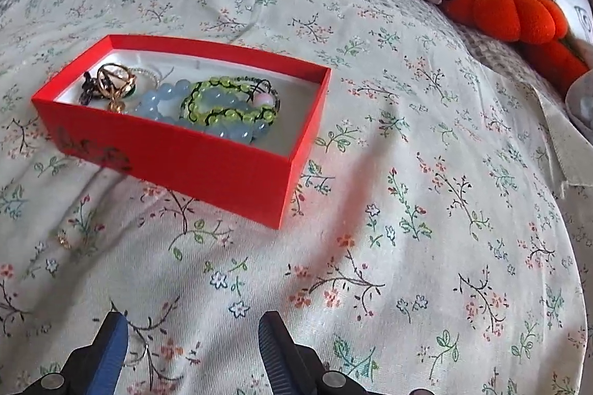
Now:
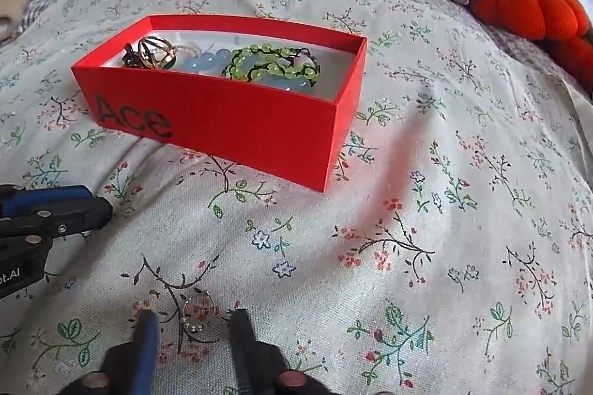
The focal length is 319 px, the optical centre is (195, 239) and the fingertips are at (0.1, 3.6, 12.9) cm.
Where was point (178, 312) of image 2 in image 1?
[147, 351]
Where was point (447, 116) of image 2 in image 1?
[410, 137]
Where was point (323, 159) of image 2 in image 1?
[279, 203]
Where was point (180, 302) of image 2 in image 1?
[148, 342]
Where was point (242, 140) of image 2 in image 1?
[199, 181]
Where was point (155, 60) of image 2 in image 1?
[114, 88]
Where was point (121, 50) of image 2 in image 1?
[81, 77]
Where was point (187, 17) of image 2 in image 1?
[148, 36]
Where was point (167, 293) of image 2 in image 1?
[136, 335]
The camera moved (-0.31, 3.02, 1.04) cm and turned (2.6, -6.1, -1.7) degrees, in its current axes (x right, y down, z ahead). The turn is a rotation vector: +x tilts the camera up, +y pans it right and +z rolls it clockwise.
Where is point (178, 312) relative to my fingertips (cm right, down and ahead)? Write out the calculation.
Same point in image 1: (147, 351)
Lens distortion: too large to triangulate
Depth by eye ≈ 13.9 cm
Right of the camera = (x - centre x) * depth / focal length = (178 - 195) * 13.9 / 319 = -0.7 cm
Down from the camera = (y - centre y) * depth / focal length = (312 - 239) * 13.9 / 319 = 3.2 cm
Offset = (right, down, depth) - fingertips = (-0.7, 3.2, 13.9) - (0.1, 3.6, 12.9) = (-0.8, -0.4, 1.0) cm
Between the fingers? maybe
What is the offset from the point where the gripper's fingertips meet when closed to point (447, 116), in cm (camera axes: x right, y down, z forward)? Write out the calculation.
Same point in image 1: (410, 137)
Lens distortion: too large to triangulate
Depth by eye ≈ 18.2 cm
Right of the camera ≈ 20.4 cm
Down from the camera ≈ -10.0 cm
Offset = (right, down, depth) - fingertips = (20.4, -10.0, 18.2) - (0.1, 3.6, 12.9) = (20.3, -13.6, 5.3) cm
Between the fingers? no
